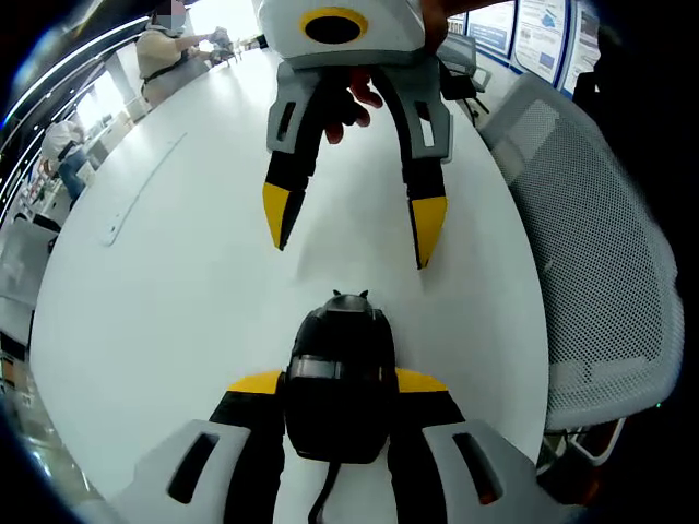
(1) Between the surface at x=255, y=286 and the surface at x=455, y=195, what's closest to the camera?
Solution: The surface at x=255, y=286.
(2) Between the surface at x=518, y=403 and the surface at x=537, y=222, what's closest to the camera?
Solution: The surface at x=518, y=403.
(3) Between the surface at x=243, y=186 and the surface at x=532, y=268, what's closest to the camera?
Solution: The surface at x=532, y=268.
